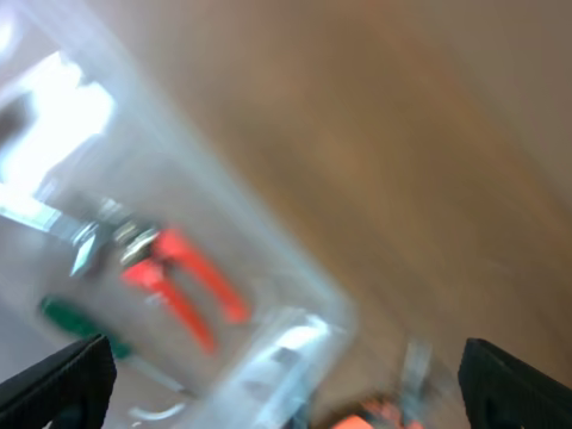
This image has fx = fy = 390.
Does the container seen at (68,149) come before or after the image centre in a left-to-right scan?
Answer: Before
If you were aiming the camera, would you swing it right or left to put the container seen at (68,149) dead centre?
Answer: Left
